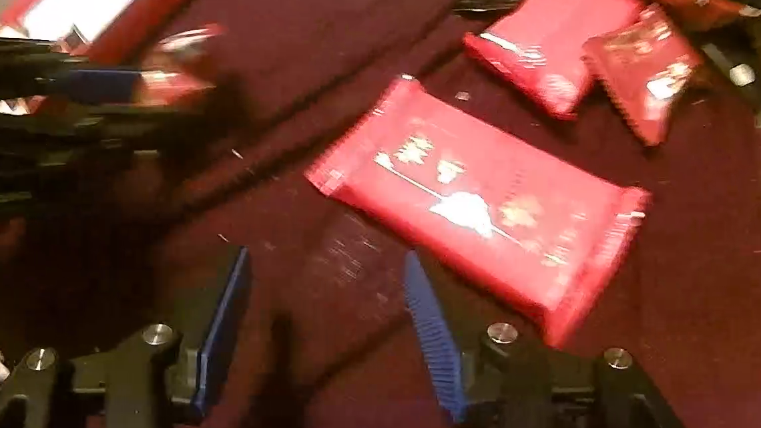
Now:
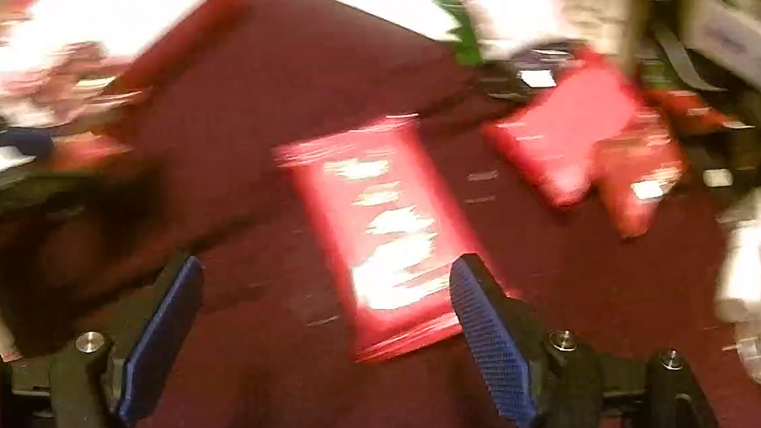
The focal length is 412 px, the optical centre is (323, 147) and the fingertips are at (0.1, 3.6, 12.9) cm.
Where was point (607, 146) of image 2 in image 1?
[601, 45]
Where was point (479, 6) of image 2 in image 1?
out of view
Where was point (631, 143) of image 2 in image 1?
[628, 40]
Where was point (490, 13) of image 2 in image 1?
out of view
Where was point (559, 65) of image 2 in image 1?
out of view
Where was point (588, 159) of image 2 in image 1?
[582, 62]
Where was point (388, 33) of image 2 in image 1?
out of view
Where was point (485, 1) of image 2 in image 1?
out of view
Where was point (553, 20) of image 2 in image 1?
out of view
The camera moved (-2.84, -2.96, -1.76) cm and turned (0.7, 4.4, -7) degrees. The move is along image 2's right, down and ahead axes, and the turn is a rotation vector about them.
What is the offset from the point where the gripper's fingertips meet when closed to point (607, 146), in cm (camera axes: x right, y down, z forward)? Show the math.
Match in image 1: (601, 45)
Lens distortion: too large to triangulate
Estimated depth ≈ 18.2 cm
Right of the camera ≈ 15.2 cm
Down from the camera ≈ -0.1 cm
Offset = (right, down, depth) - fingertips = (15.2, -0.1, 18.2) - (0.1, 3.6, 12.9) = (15.1, -3.7, 5.3) cm
Is that point where the fingertips would close? no
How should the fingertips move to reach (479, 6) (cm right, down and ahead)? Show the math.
Match in image 1: out of view, so can't triangulate
Estimated depth ≈ 22.1 cm
Right of the camera ≈ 9.3 cm
Down from the camera ≈ -8.4 cm
Offset = (right, down, depth) - fingertips = (9.3, -8.4, 22.1) - (0.1, 3.6, 12.9) = (9.2, -12.0, 9.2) cm
Is that point where the fingertips would close? no
